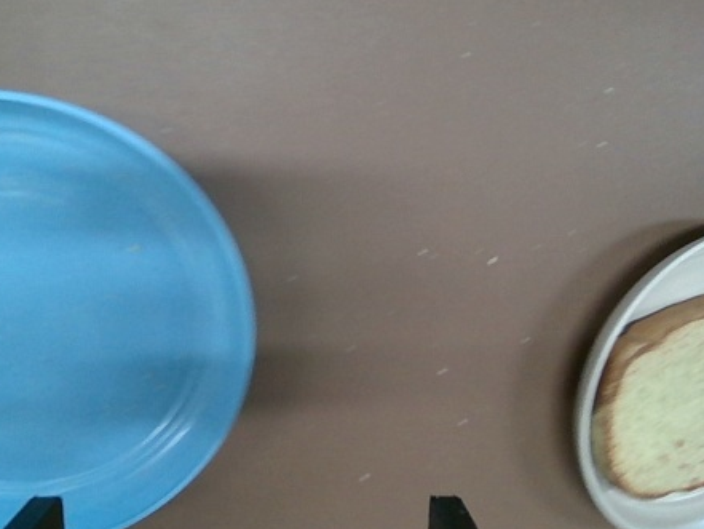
Input: The bread slice — how far ahead of the fingertips along the approach axis?
1. 10.9cm
2. 6.9cm
3. 17.4cm
4. 27.6cm
Output: 3.
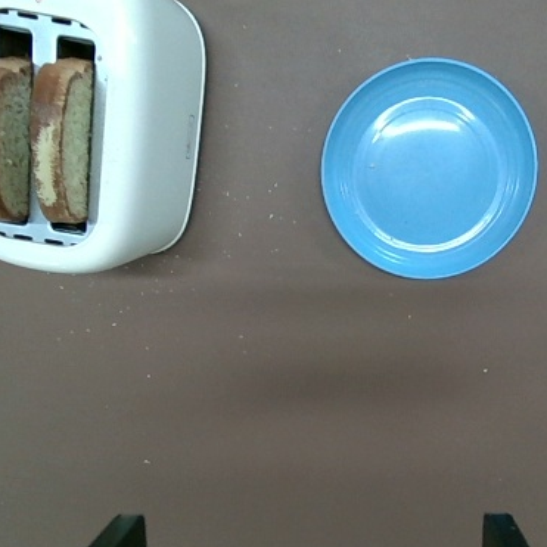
Input: The toaster — how far ahead of the fingertips along the approach axis?
1. 22.2cm
2. 48.5cm
Output: 1.
